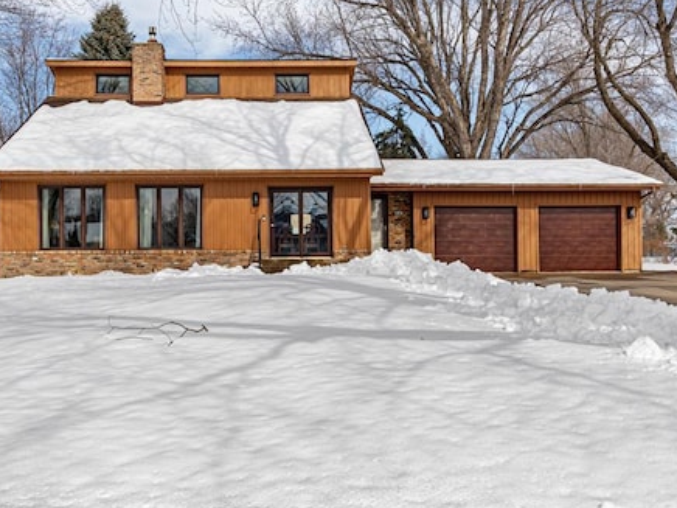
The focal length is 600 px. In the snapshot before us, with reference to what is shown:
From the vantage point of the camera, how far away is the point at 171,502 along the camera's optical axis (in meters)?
2.66

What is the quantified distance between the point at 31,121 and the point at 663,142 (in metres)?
30.5

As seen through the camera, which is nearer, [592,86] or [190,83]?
[190,83]

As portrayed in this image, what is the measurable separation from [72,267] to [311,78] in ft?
28.4

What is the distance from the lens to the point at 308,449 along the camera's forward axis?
10.6 ft

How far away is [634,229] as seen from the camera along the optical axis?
16.2 meters

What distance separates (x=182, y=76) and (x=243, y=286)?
10565mm

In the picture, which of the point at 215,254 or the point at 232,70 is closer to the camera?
the point at 215,254

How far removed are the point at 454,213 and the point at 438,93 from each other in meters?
8.86

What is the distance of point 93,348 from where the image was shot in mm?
5410

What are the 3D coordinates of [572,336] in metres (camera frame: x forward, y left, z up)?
(5.77, -2.19, -0.76)

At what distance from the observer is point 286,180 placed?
46.7ft

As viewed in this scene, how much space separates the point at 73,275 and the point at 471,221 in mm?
10106

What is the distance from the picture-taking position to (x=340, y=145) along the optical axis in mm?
14839

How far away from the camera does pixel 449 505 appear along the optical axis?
8.74ft

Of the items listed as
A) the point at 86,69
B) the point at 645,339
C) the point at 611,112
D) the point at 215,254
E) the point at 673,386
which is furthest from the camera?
the point at 611,112

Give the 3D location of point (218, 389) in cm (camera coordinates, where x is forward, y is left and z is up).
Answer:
(430, 87, -97)

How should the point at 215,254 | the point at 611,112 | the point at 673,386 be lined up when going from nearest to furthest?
the point at 673,386 < the point at 215,254 < the point at 611,112

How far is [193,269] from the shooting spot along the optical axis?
12.4 metres

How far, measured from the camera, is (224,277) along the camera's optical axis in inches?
424

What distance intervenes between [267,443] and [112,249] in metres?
11.9

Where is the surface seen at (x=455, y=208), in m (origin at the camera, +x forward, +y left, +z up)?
(16.12, -3.12, 1.22)

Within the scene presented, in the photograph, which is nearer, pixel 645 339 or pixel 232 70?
pixel 645 339
